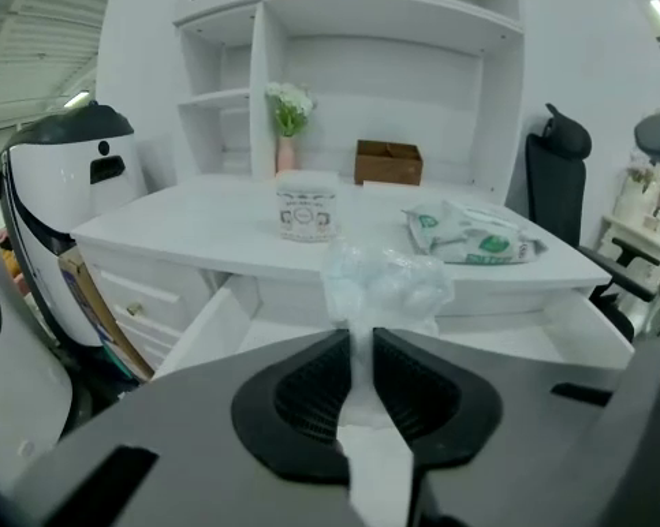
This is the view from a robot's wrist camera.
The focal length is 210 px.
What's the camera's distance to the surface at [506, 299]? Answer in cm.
26 cm

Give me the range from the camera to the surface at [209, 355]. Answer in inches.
9 in

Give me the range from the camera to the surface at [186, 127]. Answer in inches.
19 in

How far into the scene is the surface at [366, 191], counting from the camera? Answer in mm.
474 mm

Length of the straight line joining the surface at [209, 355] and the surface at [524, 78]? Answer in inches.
33 in

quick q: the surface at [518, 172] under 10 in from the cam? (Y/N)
N

